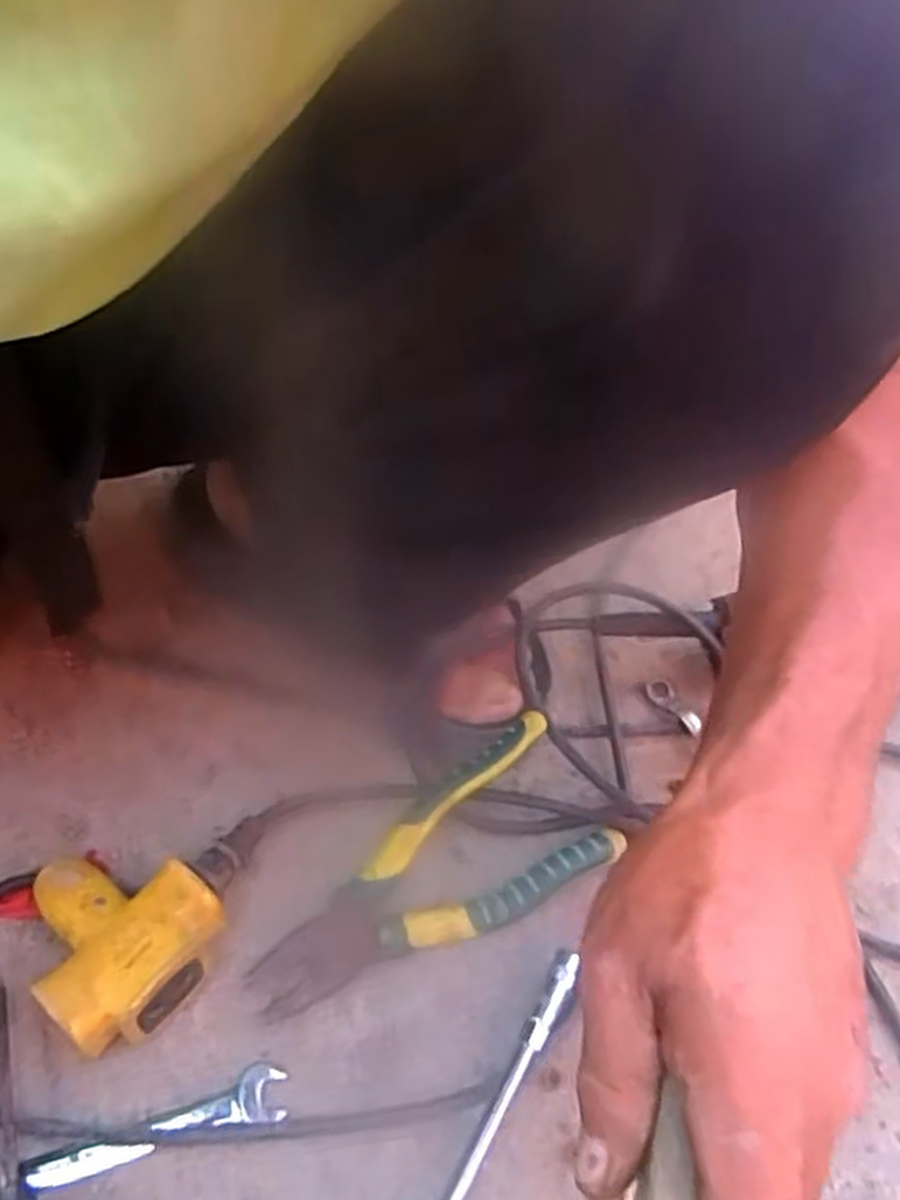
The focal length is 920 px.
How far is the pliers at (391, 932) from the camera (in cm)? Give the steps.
Opposite edges: (539, 712), (266, 1020)
True size parallel to the image plane ≈ 20.0 cm
Apparent size = √((539 - 266)² + (1020 - 712)²) = 412 px
Depth = focal length · true size / apparent size = 920 · 20.0 / 412 = 44.7 cm
